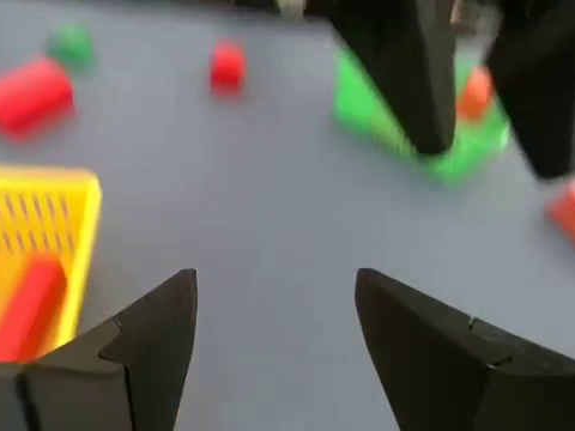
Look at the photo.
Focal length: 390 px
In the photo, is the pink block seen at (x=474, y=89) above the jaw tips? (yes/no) Yes
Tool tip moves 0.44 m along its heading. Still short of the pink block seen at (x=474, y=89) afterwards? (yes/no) No
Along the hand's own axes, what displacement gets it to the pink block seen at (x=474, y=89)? 7.7 in to the right, 1.7 in up, 10.3 in forward
